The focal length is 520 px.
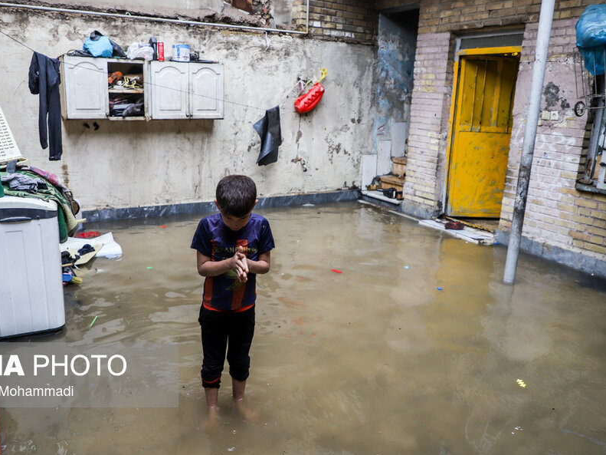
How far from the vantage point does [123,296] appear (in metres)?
4.54

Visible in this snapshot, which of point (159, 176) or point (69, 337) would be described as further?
point (159, 176)

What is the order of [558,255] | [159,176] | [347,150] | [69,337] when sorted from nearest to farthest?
[69,337], [558,255], [159,176], [347,150]

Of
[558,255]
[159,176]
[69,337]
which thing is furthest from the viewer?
[159,176]

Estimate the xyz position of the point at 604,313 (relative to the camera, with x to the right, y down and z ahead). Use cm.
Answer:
(269, 77, 468)

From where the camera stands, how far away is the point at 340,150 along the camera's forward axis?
8803mm

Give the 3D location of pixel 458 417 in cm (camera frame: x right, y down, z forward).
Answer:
(92, 112, 309)

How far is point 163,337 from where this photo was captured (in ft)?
12.7

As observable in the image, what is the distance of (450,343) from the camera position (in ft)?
13.1

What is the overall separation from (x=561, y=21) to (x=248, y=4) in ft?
14.7

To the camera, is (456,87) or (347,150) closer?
(456,87)

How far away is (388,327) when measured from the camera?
13.9 feet

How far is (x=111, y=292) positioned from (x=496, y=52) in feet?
18.5

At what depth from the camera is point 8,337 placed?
3657 millimetres

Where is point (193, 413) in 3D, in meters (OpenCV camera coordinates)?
(-0.63, 1.08, 2.99)

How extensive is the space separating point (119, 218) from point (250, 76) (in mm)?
2820

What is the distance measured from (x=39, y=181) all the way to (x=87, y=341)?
1.23 metres

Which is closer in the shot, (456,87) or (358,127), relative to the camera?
(456,87)

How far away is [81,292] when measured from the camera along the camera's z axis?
15.0ft

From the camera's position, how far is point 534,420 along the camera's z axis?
309cm

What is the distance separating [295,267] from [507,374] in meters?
2.50

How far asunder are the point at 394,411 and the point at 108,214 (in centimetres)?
522

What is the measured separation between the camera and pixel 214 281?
2.66 metres
